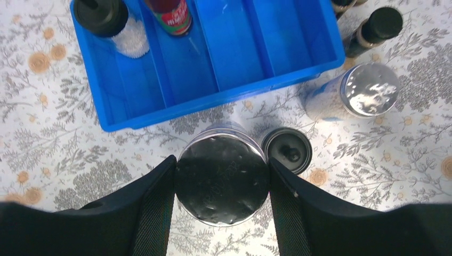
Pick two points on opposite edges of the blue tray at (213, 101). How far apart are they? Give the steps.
True size ≈ 35.5 cm
Edges: (85, 68), (341, 40)
Apparent size = √((341 - 85)² + (68 - 40)²) = 258 px
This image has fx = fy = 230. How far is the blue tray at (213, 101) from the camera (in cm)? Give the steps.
Distance from the camera = focal length × true size / apparent size = 230 × 35.5 / 258 = 31.6 cm
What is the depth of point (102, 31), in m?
0.296
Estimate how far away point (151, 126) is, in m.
0.402
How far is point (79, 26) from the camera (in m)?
0.320
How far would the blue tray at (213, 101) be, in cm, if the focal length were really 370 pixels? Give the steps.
Distance from the camera = focal length × true size / apparent size = 370 × 35.5 / 258 = 50.9 cm
